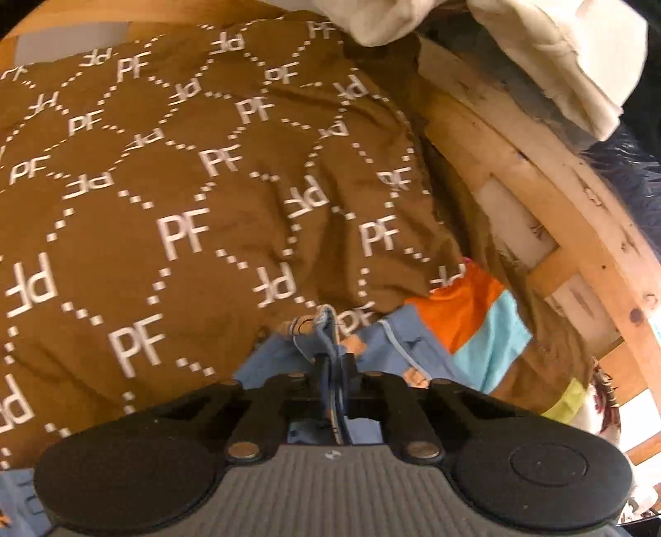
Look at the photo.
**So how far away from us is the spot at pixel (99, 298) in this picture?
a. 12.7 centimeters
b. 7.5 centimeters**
a

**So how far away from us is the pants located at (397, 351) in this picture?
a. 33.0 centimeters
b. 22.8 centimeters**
b

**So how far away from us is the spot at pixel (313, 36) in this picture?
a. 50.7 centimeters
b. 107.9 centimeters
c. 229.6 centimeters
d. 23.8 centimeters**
d

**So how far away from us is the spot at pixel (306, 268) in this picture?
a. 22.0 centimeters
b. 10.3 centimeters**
a

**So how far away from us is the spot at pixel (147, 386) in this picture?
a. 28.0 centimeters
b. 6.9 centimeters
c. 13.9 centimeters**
c

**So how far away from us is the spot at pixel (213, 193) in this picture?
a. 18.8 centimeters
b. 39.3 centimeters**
a

